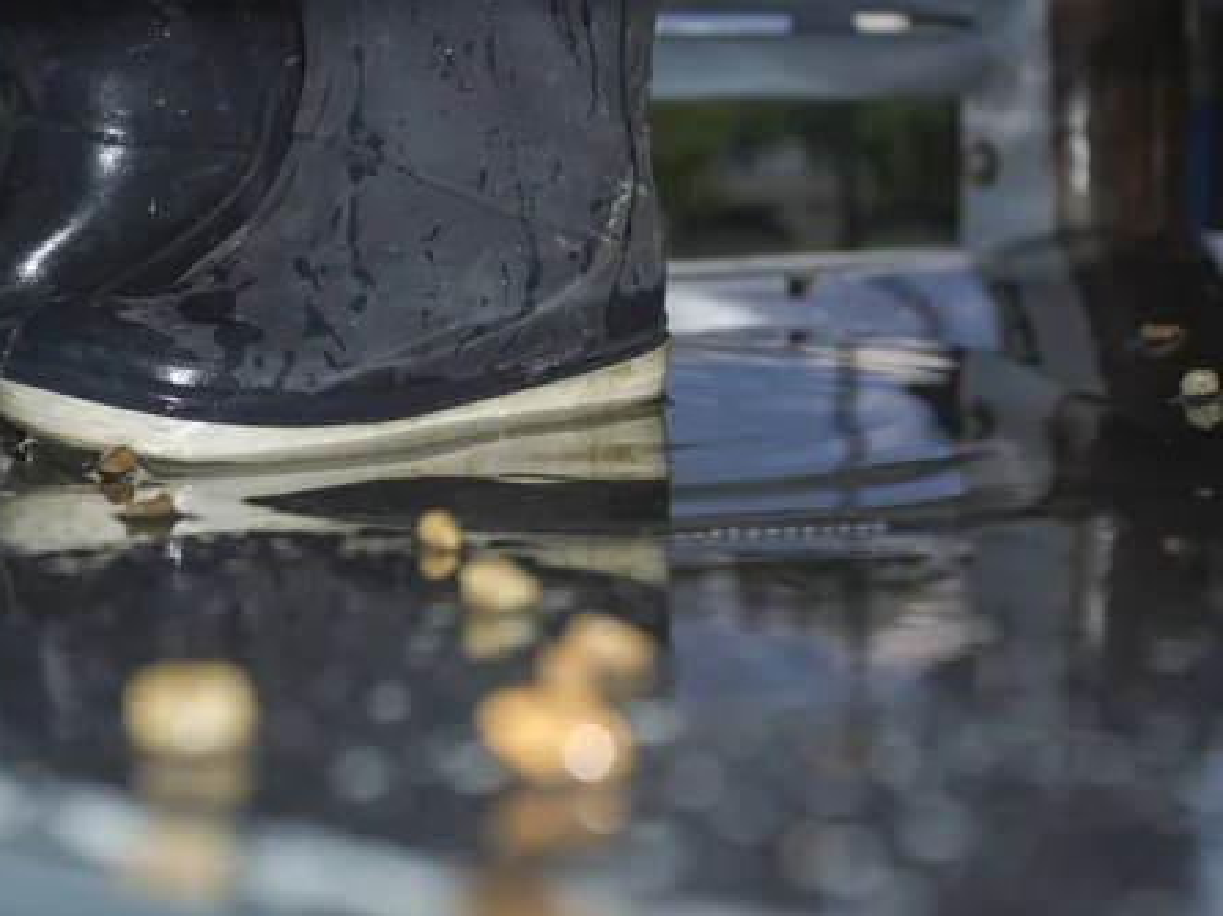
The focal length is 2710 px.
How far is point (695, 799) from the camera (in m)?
0.767
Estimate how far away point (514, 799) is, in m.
0.769
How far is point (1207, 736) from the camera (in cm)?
80.1
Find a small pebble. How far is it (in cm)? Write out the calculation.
Location: (555, 736)
Opposite edges: (475, 717), (632, 755)
Size in the image = sqrt((632 - 475)^2 + (755 - 717)^2) = 162 px
Actual size: about 4.7 cm
Depth = focal length * actual size / size in the image = 2710 * 4.7 / 162 = 78.6 cm
